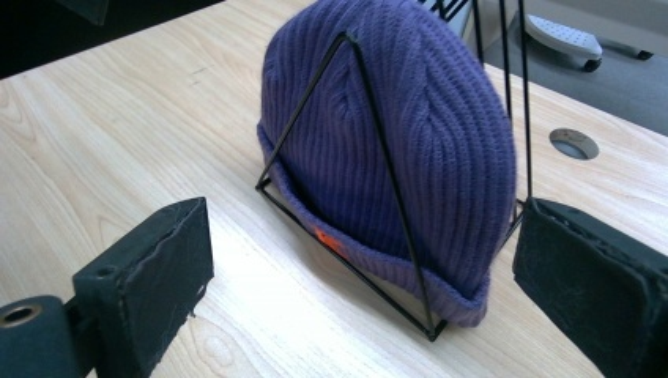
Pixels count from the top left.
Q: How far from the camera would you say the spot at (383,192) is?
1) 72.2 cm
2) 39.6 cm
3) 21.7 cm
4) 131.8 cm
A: 3) 21.7 cm
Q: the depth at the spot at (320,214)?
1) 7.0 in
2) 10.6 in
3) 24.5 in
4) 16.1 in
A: 2) 10.6 in
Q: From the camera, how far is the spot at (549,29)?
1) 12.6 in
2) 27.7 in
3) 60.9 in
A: 3) 60.9 in
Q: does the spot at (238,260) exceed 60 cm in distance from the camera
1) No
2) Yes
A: 1) No
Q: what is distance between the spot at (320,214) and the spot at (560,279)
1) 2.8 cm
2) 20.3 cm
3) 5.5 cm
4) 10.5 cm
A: 2) 20.3 cm
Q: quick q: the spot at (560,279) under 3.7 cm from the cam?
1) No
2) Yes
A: 1) No
